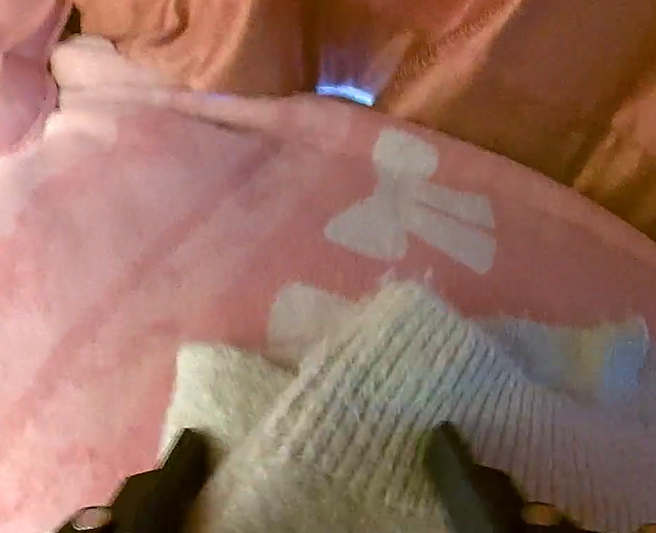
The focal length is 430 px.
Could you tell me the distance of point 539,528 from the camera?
0.067 metres

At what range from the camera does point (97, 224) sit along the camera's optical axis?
0.192 metres

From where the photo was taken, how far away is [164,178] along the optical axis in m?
0.222

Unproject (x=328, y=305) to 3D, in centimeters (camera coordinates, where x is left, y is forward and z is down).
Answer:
(0.0, 18.5, 1.7)

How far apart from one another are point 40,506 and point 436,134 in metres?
0.291

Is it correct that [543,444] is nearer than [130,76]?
Yes

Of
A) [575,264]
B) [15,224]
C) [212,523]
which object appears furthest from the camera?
[575,264]

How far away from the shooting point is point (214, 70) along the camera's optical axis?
24.8 cm

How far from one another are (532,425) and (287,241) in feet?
0.447

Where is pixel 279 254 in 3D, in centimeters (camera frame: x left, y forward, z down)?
(2.3, 20.1, -0.6)

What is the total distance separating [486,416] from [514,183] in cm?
20.1

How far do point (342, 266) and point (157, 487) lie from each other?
0.139 meters

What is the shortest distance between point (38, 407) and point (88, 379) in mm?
23

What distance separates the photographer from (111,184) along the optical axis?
0.212 meters

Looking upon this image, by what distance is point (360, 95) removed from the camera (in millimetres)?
293

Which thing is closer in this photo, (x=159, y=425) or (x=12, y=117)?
(x=159, y=425)

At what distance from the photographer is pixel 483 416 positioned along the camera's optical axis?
12.6 centimetres

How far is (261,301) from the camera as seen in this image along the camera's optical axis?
180 millimetres

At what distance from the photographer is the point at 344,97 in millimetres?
295

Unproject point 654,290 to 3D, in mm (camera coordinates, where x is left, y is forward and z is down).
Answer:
(-241, 251, 9)

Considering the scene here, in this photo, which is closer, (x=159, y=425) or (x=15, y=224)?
(x=159, y=425)

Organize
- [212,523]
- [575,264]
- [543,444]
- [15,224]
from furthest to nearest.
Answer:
[575,264] → [15,224] → [543,444] → [212,523]

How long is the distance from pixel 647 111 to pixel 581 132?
0.058 m
